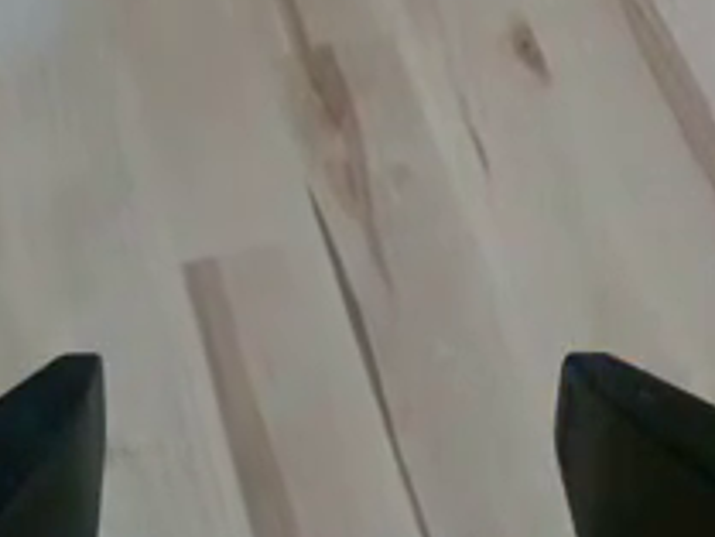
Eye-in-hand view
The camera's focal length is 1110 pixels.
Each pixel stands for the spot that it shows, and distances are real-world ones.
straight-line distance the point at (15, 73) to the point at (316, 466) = 6.4 in
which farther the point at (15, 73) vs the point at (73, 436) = the point at (15, 73)
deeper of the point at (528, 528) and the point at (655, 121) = the point at (655, 121)
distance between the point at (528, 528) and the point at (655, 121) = 5.4 in
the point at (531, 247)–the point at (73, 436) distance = 10.4 in
